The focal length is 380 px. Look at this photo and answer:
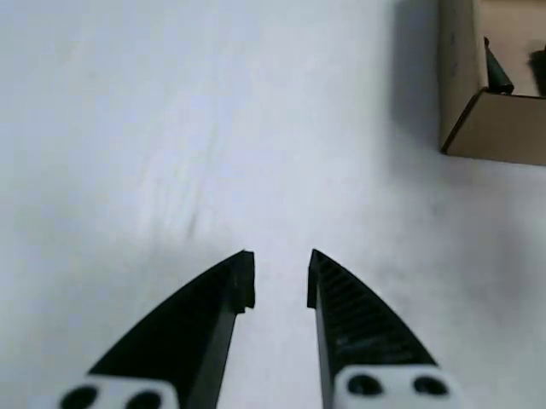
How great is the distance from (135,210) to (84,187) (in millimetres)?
35

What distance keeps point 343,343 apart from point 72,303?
5.87 inches

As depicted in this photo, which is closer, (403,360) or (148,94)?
(403,360)

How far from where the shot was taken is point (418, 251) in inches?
7.38

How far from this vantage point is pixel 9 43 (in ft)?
0.890

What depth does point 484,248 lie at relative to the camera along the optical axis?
18.6cm

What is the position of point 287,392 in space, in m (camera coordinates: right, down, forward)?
(0.006, 0.079, 0.163)

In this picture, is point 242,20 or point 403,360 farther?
point 242,20

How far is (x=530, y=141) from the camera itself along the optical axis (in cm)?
18.9

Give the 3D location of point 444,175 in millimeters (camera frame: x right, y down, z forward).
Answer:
(91, -16, 205)

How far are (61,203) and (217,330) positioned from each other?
0.155m

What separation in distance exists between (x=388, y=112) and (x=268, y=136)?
0.072 m

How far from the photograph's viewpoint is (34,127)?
0.769 feet

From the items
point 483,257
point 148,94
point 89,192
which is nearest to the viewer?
point 483,257

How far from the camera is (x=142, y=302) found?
0.184 meters

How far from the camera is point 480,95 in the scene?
0.168m

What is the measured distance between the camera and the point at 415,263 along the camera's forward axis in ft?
0.606

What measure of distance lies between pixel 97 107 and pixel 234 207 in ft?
0.371

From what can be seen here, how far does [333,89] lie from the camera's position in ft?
0.775

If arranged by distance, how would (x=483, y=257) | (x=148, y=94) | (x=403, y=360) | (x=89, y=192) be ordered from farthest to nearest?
(x=148, y=94) > (x=89, y=192) > (x=483, y=257) > (x=403, y=360)

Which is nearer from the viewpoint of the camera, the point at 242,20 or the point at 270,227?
the point at 270,227

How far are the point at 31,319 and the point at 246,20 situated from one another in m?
0.223

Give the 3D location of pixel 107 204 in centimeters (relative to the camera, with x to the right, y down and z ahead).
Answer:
(-8.9, 0.0, 20.8)
